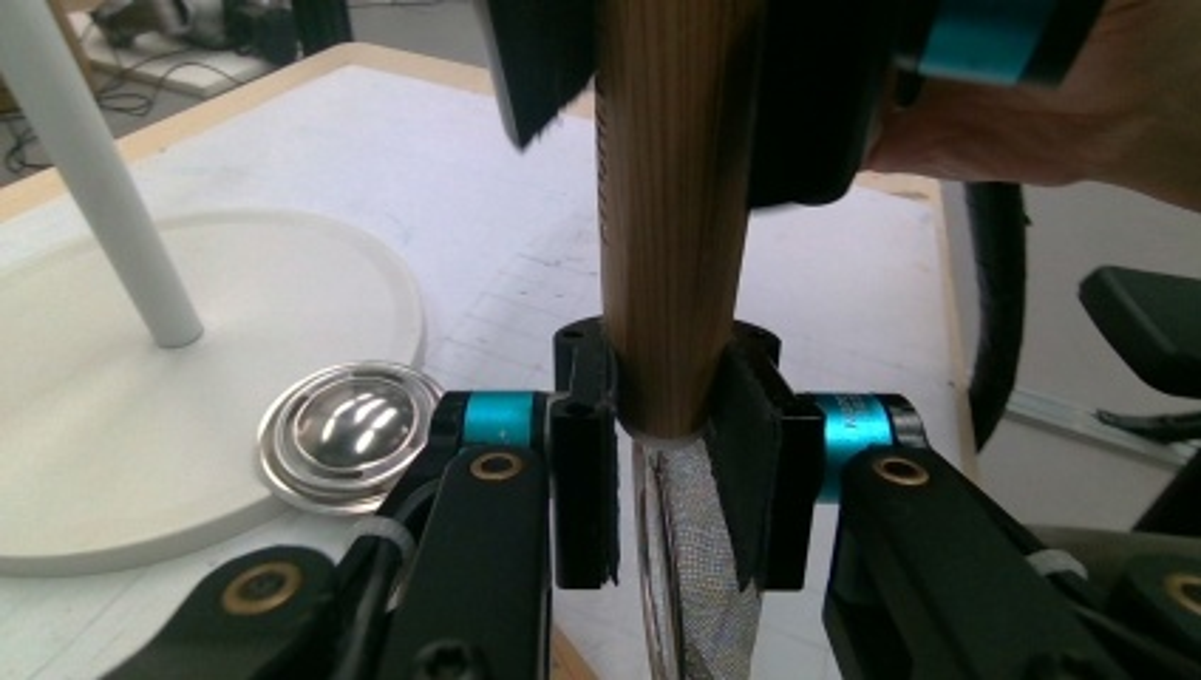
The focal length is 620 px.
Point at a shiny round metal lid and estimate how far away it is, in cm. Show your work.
Position in the image: (344, 432)
Edge pixels: (290, 500), (395, 363)
Apparent size = sqrt((395 - 290)**2 + (500 - 363)**2) = 173 px
Actual size ~ 6.7 cm
Distance = focal length * actual size / apparent size = 620 * 6.7 / 173 = 24.0 cm
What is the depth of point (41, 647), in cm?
18.6
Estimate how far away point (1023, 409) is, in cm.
118.0
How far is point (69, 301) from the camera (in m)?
0.277
